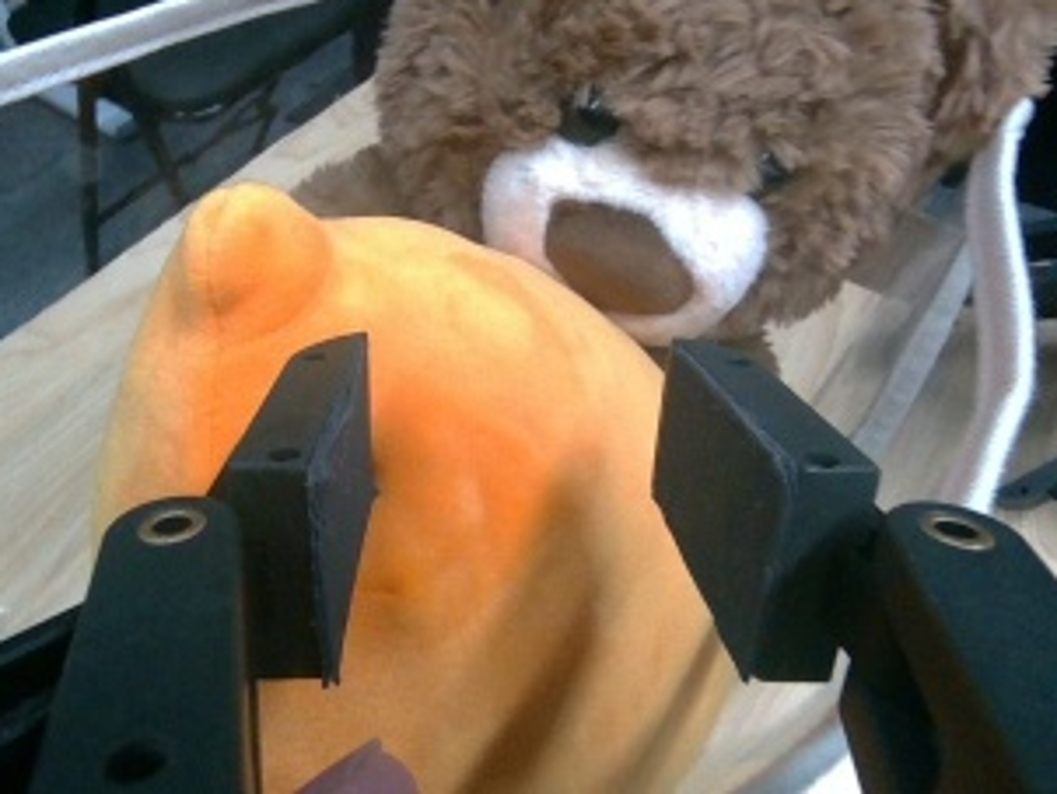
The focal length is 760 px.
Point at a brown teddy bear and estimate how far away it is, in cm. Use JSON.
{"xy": [705, 113], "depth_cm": 14.2}
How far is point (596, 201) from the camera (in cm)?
15.0
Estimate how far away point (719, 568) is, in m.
0.089
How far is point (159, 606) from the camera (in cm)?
6.1
